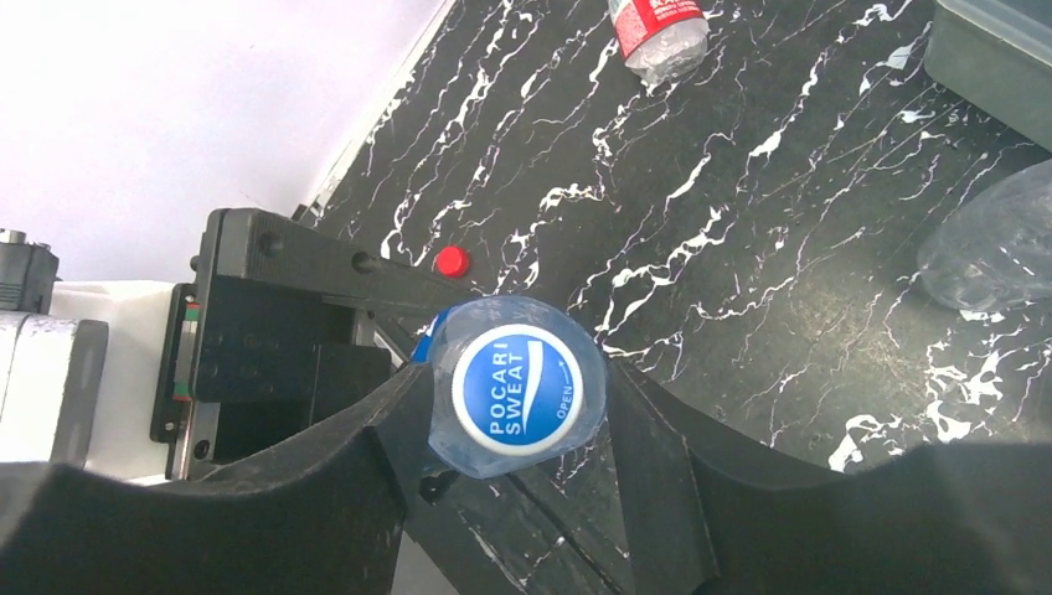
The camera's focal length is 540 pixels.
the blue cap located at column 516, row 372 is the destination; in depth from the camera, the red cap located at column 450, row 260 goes closer
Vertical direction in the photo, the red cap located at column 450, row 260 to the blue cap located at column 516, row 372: down.
